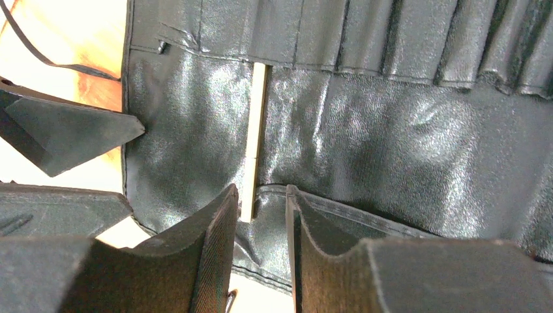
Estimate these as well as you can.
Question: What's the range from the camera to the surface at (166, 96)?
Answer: Approximately 19.1 cm.

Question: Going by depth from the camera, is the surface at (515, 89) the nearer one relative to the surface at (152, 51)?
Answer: Yes.

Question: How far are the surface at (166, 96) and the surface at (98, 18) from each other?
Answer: Approximately 8.7 cm.

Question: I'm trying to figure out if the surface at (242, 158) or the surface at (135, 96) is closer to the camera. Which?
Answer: The surface at (242, 158).

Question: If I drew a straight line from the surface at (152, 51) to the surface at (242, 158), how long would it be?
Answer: Approximately 9.8 cm.

